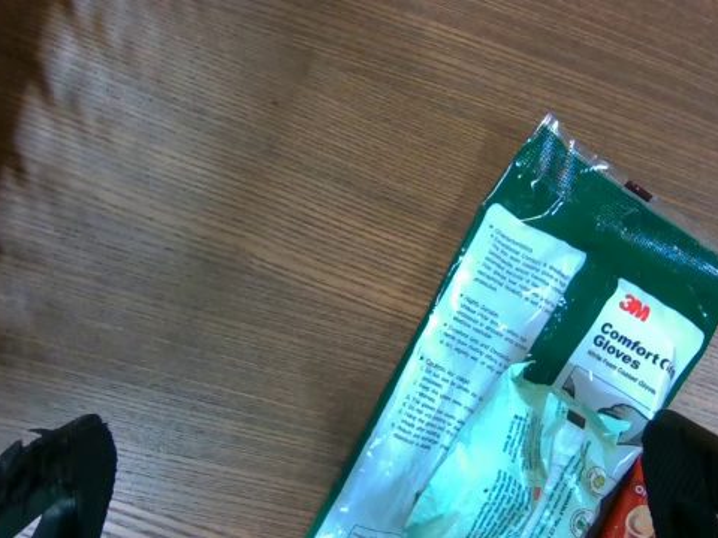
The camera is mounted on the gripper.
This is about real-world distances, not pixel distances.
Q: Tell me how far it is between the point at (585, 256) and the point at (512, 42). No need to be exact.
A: 0.11 m
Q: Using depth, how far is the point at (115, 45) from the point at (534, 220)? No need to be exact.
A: 0.20 m
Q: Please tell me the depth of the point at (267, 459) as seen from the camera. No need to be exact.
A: 0.23 m
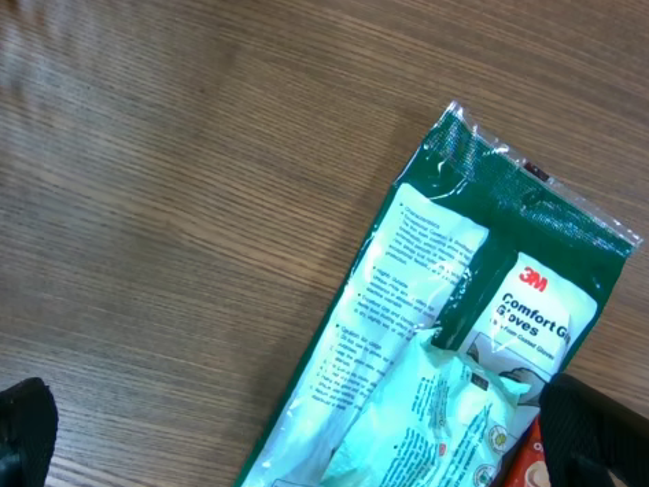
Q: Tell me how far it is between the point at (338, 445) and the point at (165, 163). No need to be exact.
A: 0.16 m
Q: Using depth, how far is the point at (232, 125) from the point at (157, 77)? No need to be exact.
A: 0.04 m
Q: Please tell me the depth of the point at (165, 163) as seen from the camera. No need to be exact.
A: 0.22 m
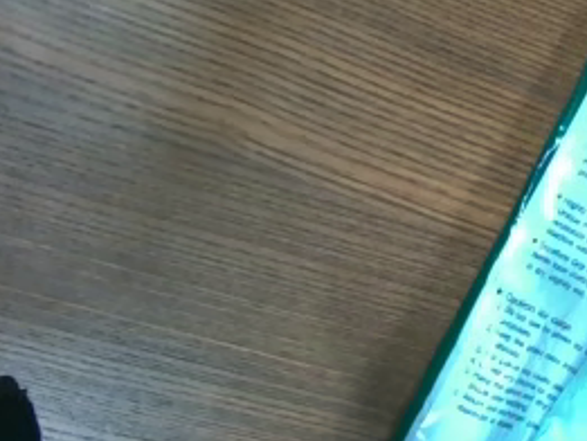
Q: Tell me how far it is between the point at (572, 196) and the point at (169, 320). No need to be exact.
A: 0.13 m
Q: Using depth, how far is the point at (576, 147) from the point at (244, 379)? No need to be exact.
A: 0.12 m
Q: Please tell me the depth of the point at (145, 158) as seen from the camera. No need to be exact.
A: 0.23 m
